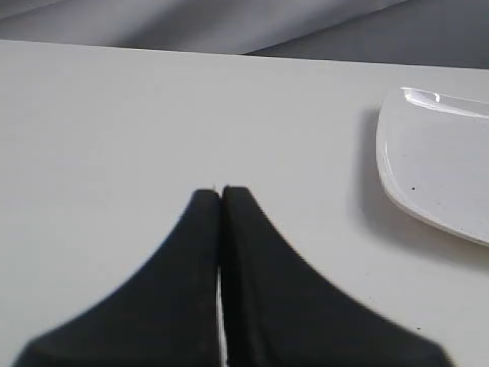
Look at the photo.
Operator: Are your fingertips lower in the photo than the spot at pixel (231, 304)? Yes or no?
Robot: no
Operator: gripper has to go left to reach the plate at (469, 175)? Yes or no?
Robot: no
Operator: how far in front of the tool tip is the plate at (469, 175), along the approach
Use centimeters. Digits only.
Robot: 29.3
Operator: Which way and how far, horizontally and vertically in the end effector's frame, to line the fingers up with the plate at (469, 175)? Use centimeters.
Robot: right: 21.8, down: 13.6
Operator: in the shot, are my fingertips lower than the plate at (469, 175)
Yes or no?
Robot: yes
